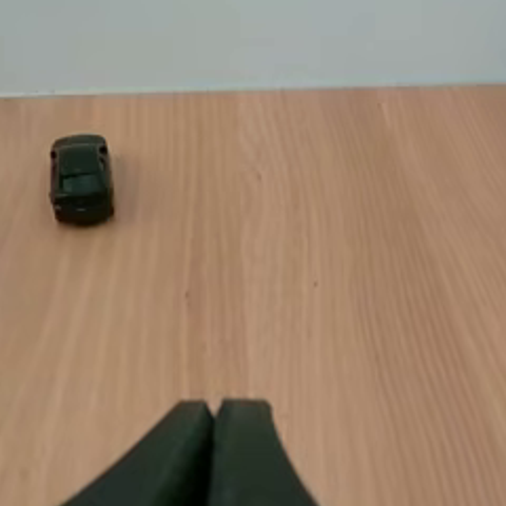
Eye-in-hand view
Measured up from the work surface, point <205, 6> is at 5.2 cm.
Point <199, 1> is 5.5 cm above the work surface.
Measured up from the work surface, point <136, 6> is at 5.3 cm.
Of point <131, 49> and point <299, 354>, point <131, 49> is higher.
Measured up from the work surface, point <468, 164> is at 0.0 cm.
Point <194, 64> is 1.7 cm above the work surface.
